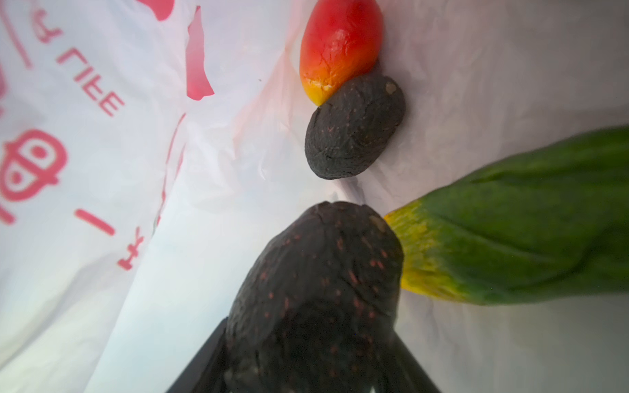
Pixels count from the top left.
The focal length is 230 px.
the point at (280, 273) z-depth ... 0.07 metres
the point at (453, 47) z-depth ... 0.12 metres
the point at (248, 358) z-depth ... 0.06 metres
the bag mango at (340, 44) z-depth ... 0.14 metres
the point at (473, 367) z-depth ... 0.14 metres
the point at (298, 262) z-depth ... 0.07 metres
